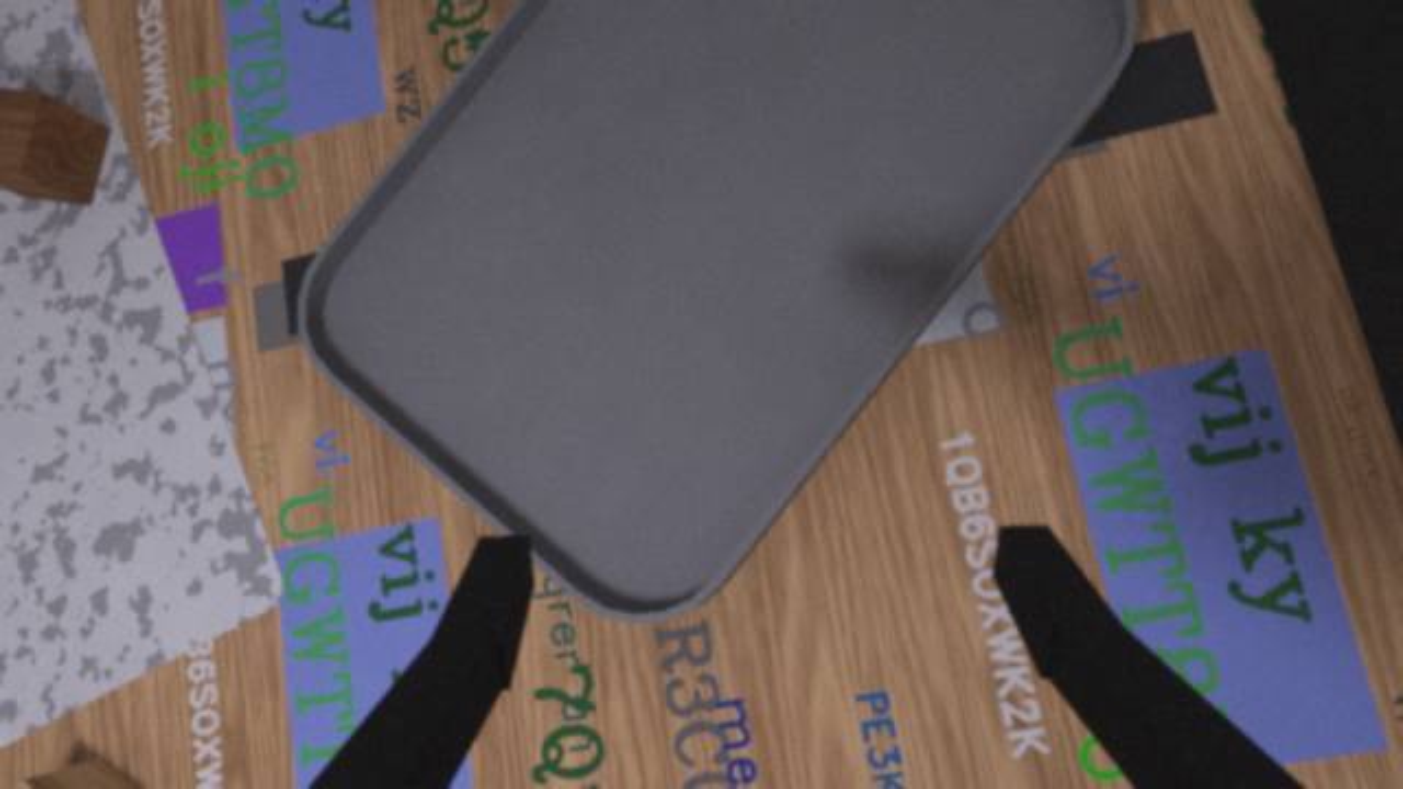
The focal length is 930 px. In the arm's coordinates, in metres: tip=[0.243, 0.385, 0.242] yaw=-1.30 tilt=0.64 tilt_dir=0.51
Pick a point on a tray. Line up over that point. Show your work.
Tray: at (685, 257)
Where the gripper would land if lowered vertically: (817, 548)
Gap right in the image: about -0.040 m
Gap up in the image: about 0.098 m
Image right, in the arm's axes = (cos(yaw), sin(yaw)) = (cos(-1.30), sin(-1.30)) = (0.267, -0.964)
Image up, in the arm's axes = (-sin(yaw), cos(yaw)) = (0.964, 0.267)
Move = gap right * image right + gap up * image up = -0.040 * (0.267, -0.964) + 0.098 * (0.964, 0.267) = (0.084, 0.065) m
New position = tip + move = (0.243, 0.385) + (0.084, 0.065) = (0.327, 0.450) m
Length of the move = sqrt(0.084^2 + 0.065^2) = 0.106 m
Already lined up (within 0.02 m)? 0.106 >= 0.02, so no
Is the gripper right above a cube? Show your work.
Cube: at (49, 147)
Where the gripper would land if lowered vertically: (817, 548)
Gap right in the image: about -0.272 m
Gap up in the image: about 0.151 m
Image right, in the arm's axes = (cos(yaw), sin(yaw)) = (cos(-1.30), sin(-1.30)) = (0.267, -0.964)
Image up, in the arm's axes = (-sin(yaw), cos(yaw)) = (0.964, 0.267)
Move = gap right * image right + gap up * image up = -0.272 * (0.267, -0.964) + 0.151 * (0.964, 0.267) = (0.073, 0.303) m
New position = tip + move = (0.243, 0.385) + (0.073, 0.303) = (0.316, 0.688) m
Length of the move = sqrt(0.073^2 + 0.303^2) = 0.312 m
Lined up (within 0.02 m)? 0.312 >= 0.02, so no
